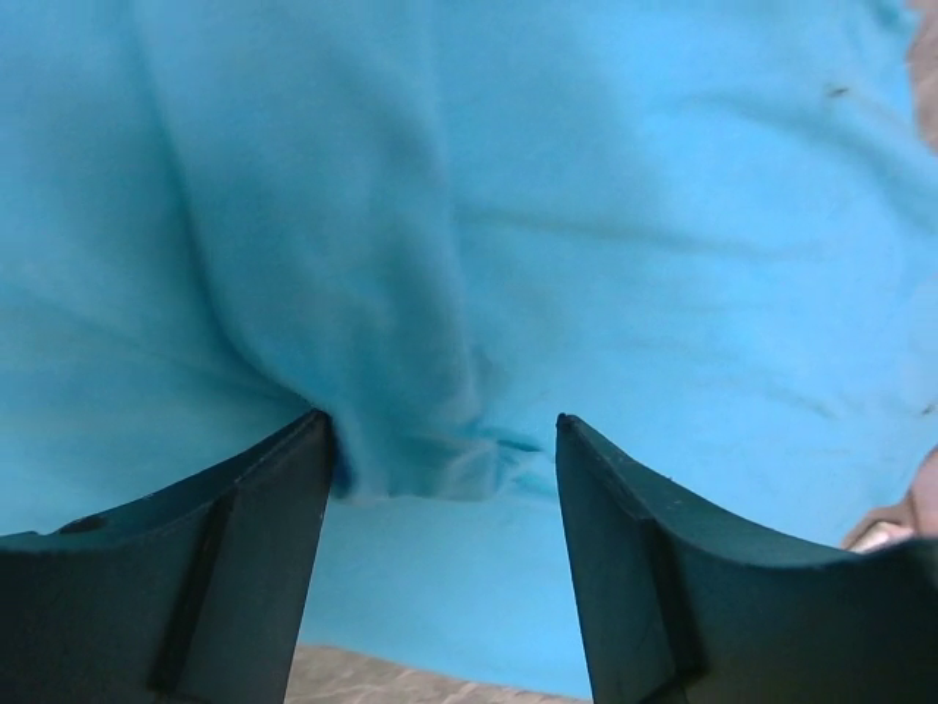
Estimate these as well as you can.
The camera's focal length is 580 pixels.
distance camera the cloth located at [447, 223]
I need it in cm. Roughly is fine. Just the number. 15
